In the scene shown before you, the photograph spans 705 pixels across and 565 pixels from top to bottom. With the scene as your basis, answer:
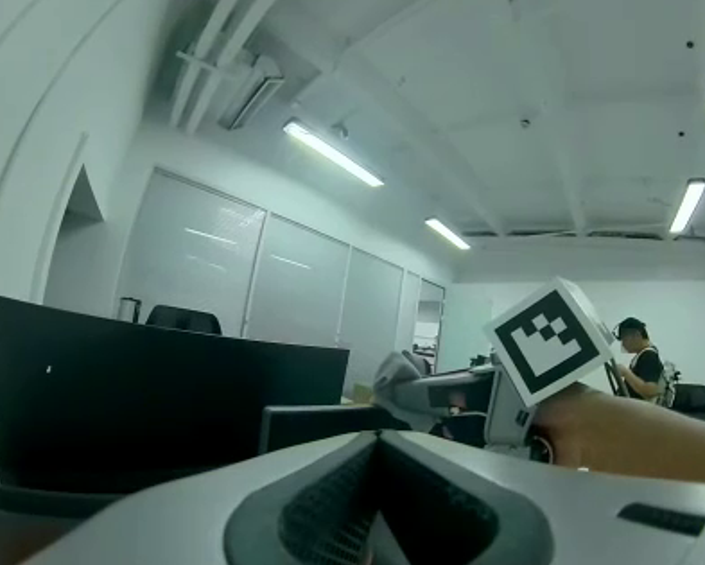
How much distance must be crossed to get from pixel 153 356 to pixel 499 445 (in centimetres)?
43.2

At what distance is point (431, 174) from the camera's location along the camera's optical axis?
3.740 meters

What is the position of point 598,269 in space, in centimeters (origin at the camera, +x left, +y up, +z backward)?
(-409.0, 28.2, -355.3)

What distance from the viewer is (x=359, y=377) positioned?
143.05 inches

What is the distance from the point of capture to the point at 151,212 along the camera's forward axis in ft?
6.911

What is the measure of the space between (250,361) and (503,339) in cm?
40.7

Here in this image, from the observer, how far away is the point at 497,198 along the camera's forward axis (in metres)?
3.882

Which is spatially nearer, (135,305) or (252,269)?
(135,305)

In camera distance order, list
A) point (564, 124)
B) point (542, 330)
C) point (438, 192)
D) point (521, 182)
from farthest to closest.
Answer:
point (438, 192)
point (521, 182)
point (564, 124)
point (542, 330)

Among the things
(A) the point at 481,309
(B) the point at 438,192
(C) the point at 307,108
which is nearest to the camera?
(C) the point at 307,108

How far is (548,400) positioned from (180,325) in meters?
1.398

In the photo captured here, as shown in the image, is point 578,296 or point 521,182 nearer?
point 578,296

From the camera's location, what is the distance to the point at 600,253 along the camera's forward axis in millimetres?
3582

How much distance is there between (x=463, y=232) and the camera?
17.680 feet

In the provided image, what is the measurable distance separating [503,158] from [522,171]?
0.390 m

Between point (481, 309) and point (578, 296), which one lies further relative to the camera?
point (481, 309)

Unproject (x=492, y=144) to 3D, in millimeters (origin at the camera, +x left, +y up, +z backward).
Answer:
(-1622, 1670, -2820)

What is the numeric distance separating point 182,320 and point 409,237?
3.885m

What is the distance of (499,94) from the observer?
212.6 cm

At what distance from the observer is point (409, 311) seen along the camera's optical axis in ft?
14.472

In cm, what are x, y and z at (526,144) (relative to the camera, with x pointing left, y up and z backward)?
(-198.0, 164.8, -264.2)

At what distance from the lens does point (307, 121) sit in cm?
287.7

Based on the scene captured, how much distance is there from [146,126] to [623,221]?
6445mm
